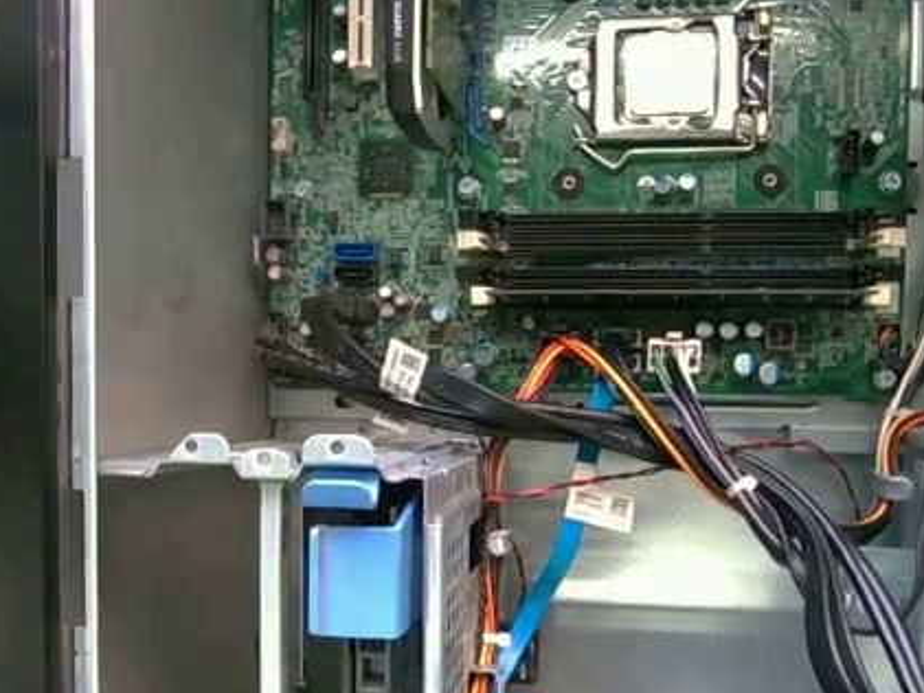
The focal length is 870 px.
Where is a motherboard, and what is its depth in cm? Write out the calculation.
Pixel: (604, 117)
Edge pixels: (270, 136), (907, 147)
Size in pixels = sqrt((907 - 270)**2 + (147 - 136)**2) = 637 px
Actual size ~ 24.0 cm
Distance from the camera = focal length * actual size / size in pixels = 870 * 24.0 / 637 = 32.8 cm
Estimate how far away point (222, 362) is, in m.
0.315
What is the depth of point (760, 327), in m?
0.316
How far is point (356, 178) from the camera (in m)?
0.342
